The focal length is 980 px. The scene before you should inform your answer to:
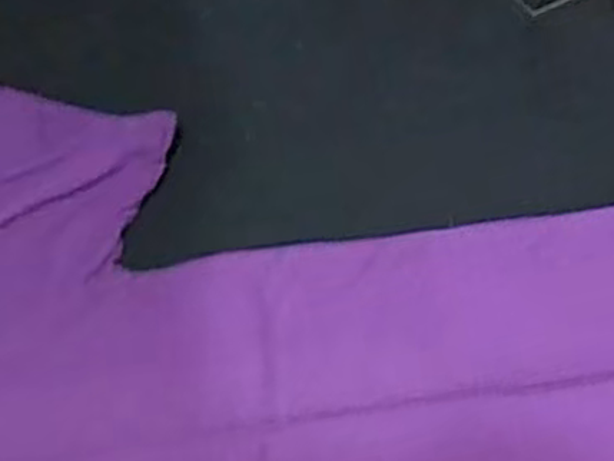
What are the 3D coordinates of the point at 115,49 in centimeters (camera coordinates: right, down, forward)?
(-15.0, -14.3, 78.3)

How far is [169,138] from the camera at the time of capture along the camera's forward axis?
0.732 metres

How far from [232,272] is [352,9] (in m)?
0.272

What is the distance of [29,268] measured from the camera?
69.0 cm

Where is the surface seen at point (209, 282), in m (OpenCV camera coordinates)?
(-0.066, 0.035, 0.673)

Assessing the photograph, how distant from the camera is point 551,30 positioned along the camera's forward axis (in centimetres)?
80.3

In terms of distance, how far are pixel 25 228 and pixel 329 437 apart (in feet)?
0.867

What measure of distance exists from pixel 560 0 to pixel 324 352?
0.365 metres

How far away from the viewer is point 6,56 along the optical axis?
2.537 feet

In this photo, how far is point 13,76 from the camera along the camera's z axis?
76.7cm

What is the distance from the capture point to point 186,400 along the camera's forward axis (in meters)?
0.636

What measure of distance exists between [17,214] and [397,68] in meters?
0.316

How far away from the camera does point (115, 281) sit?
0.677 m

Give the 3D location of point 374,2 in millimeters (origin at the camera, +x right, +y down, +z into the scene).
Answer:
(57, -191, 821)

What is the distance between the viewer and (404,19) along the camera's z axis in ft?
2.672

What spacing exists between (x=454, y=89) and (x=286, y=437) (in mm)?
323

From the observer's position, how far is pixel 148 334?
0.655 metres
